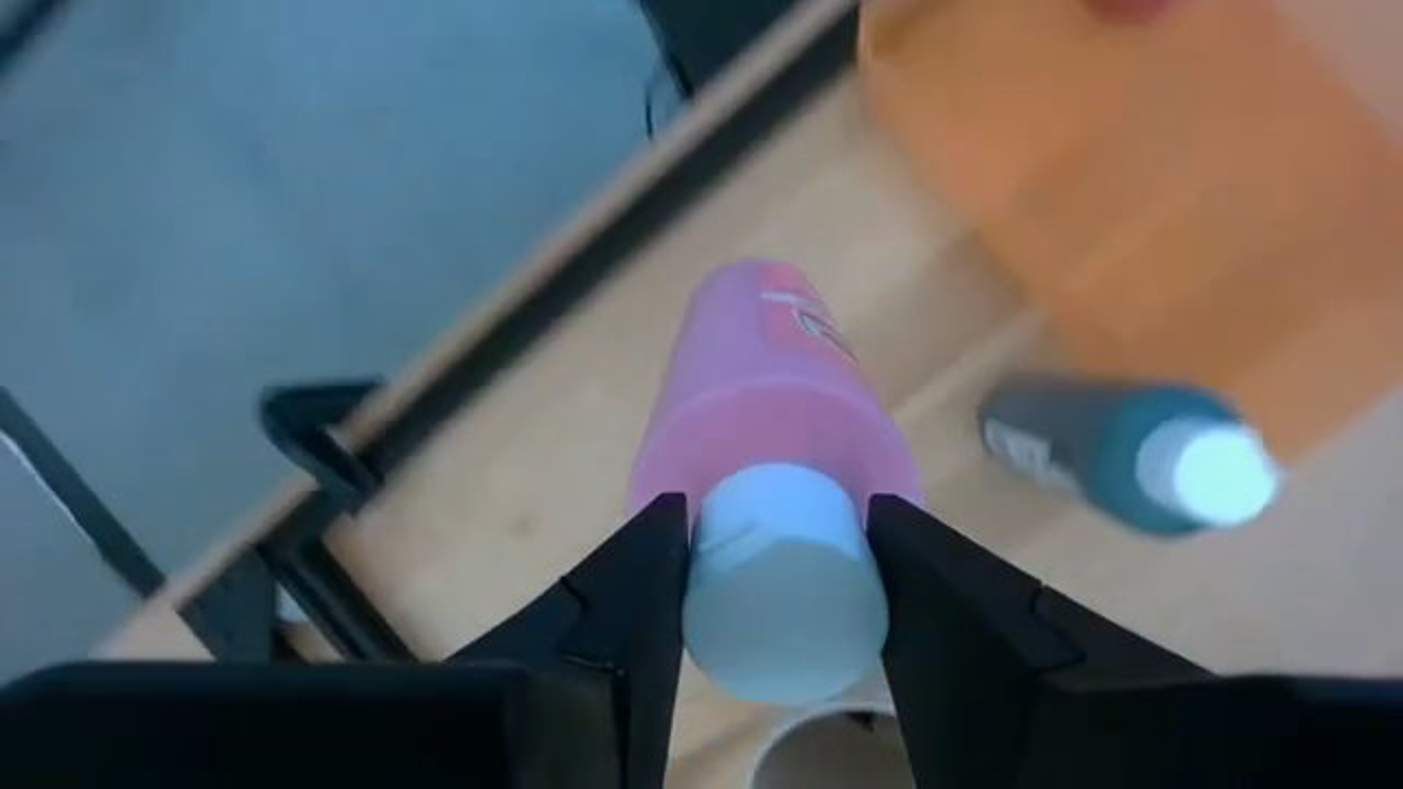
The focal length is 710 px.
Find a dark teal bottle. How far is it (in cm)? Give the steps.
Location: (1147, 448)
Edges: (1123, 519), (1133, 384)
Apparent size = √((1133 − 1123)² + (519 − 384)²) = 135 px
Actual size ≈ 4.3 cm
Distance from the camera = focal length × actual size / apparent size = 710 × 4.3 / 135 = 22.6 cm
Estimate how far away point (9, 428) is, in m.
1.35
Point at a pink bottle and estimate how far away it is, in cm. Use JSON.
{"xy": [772, 439], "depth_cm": 11.4}
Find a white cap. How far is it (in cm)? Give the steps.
Location: (785, 595)
Edges: (774, 703), (804, 468)
Apparent size = √((804 − 774)² + (703 − 468)²) = 237 px
Actual size ≈ 3.2 cm
Distance from the camera = focal length × actual size / apparent size = 710 × 3.2 / 237 = 9.6 cm
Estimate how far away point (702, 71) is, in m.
0.71
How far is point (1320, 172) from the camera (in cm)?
33.0
